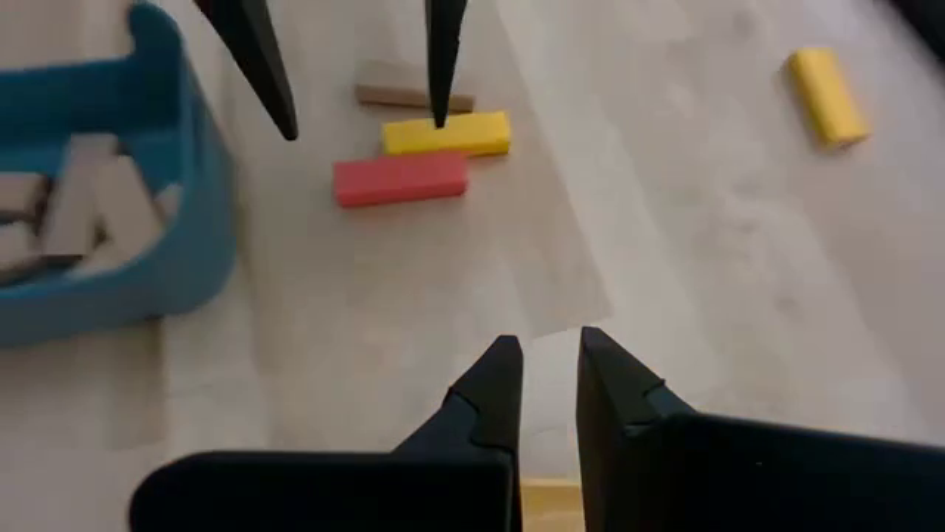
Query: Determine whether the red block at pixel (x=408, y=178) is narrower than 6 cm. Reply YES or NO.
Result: YES
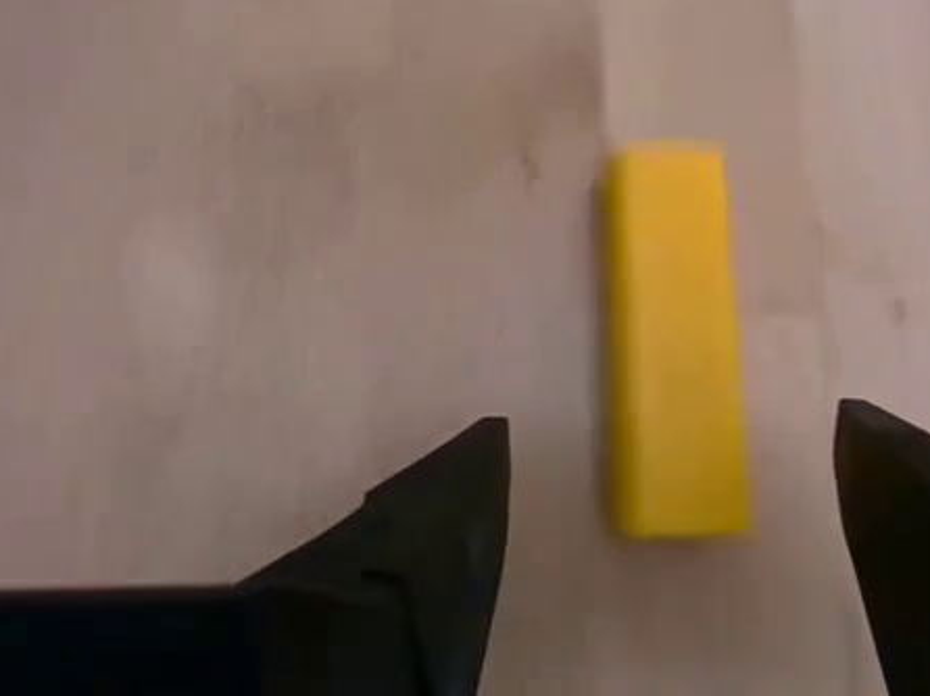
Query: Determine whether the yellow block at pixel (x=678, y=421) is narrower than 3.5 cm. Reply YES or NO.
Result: YES
